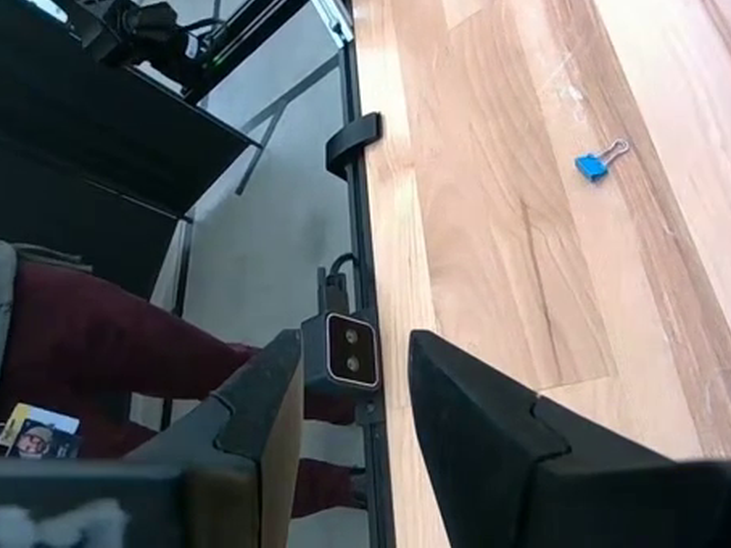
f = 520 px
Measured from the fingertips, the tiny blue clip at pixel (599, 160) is 24.1 cm away.
